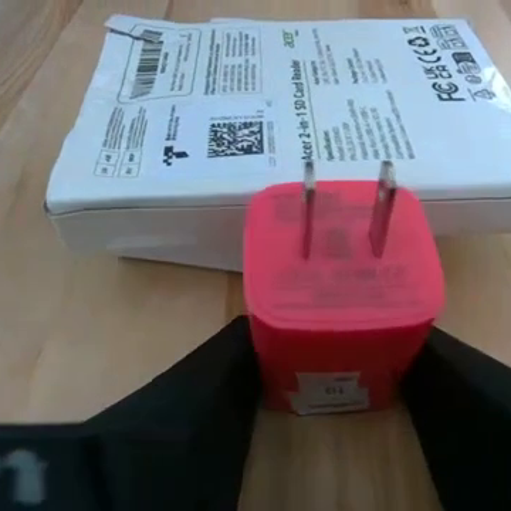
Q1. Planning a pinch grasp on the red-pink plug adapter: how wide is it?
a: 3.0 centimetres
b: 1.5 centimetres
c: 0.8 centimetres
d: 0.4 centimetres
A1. a: 3.0 centimetres

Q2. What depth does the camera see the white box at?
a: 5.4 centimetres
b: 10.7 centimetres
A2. b: 10.7 centimetres

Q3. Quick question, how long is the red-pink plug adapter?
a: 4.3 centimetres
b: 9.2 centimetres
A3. a: 4.3 centimetres

